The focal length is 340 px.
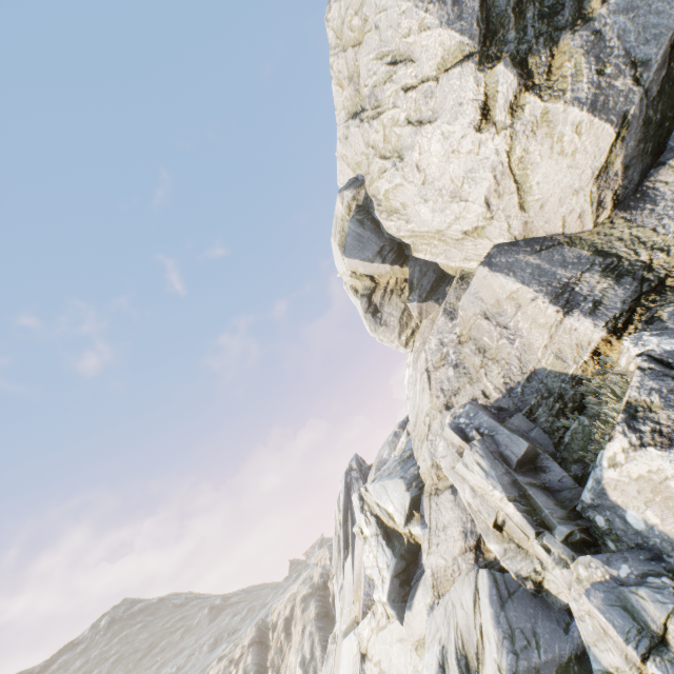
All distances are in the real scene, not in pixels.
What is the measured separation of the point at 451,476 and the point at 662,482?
4170 mm

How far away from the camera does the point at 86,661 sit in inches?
2901

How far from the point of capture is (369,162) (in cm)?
1565

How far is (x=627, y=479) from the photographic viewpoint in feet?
18.7

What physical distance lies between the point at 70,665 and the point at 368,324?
112 m

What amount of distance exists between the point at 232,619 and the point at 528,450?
7288 cm

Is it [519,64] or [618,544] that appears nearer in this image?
[618,544]

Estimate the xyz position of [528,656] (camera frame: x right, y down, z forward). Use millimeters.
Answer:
(3283, 5491, 5789)

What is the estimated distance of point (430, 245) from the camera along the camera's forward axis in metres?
14.6

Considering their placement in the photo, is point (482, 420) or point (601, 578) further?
point (482, 420)

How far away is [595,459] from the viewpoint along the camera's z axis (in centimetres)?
649

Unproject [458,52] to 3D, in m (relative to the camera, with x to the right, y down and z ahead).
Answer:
(3.33, -7.79, 9.22)

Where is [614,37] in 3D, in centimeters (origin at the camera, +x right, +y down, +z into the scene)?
(592, -639, 719)

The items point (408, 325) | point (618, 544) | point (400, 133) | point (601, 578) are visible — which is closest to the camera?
point (601, 578)

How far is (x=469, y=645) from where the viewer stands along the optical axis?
748 centimetres

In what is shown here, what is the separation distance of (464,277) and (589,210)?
5.31m

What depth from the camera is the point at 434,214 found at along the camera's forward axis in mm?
12336

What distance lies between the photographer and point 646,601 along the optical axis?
15.5 feet

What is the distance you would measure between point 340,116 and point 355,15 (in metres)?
4.56

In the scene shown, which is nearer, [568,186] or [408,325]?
[568,186]

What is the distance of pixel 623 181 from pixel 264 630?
45699mm

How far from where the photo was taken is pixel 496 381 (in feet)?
32.8

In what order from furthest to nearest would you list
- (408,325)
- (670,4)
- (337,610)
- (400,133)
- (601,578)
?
(337,610) > (408,325) > (400,133) > (670,4) > (601,578)
